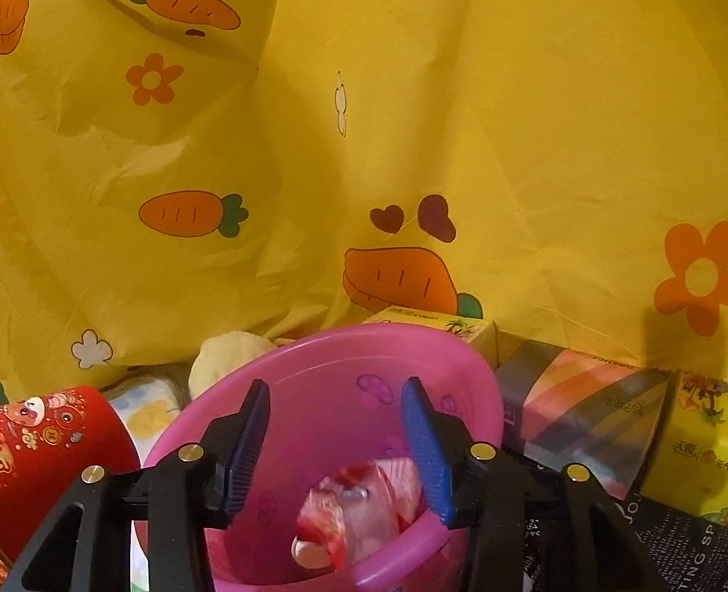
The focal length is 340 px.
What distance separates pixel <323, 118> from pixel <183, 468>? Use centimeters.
38.4 centimeters.

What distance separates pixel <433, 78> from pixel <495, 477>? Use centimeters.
26.9 centimeters.

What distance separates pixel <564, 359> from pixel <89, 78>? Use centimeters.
68.0 centimeters.

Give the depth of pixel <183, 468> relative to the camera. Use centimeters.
6.4 centimeters.

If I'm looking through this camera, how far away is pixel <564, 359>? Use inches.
9.7 inches.

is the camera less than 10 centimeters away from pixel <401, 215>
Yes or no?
No.

